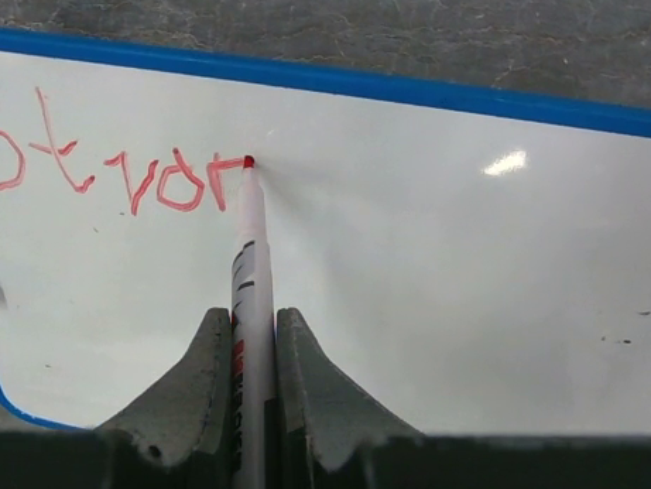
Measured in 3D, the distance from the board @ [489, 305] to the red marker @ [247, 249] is 9.2 cm.
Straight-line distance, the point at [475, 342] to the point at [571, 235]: 5.5 cm.
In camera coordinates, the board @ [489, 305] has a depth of 20.4 cm.
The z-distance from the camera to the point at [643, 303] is 19.2 cm.
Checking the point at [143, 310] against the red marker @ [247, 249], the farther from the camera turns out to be the point at [143, 310].
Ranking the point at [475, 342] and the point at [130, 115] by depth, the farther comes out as the point at [475, 342].
